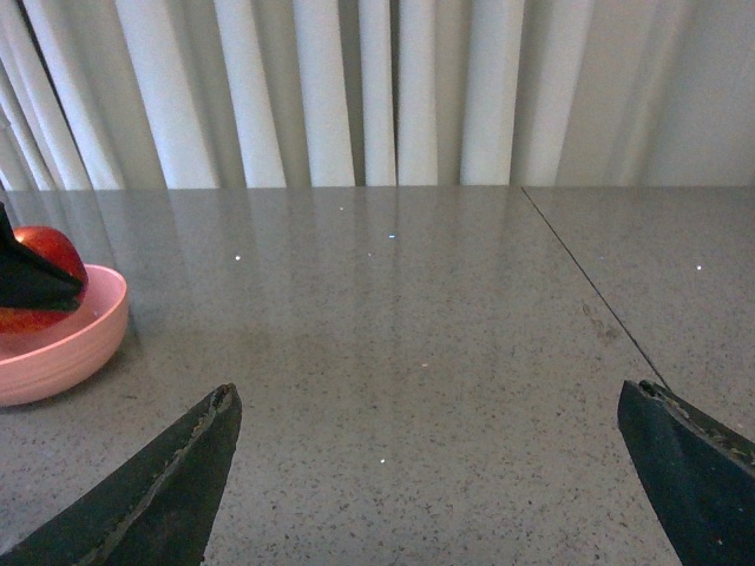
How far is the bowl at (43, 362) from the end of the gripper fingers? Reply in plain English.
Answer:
About 0.268 m straight-line.
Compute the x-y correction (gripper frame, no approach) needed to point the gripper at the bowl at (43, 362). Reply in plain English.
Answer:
You'd move 0.205 m to the left and 0.104 m down.
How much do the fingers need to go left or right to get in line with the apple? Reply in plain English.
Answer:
I'd say 0.217 m to the left.
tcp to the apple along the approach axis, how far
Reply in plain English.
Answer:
0.194 m forward.
